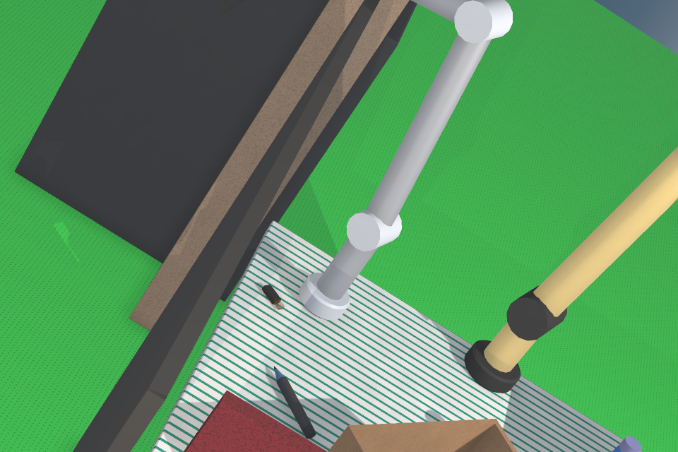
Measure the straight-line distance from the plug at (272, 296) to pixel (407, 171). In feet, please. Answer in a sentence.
It's about 1.0 feet.

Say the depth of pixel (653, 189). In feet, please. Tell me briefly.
Close to 8.2 feet.

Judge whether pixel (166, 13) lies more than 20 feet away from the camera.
Nope

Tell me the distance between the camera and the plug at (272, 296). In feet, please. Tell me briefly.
About 8.5 feet.

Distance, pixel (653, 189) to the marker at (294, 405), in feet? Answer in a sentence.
That's roughly 2.2 feet.

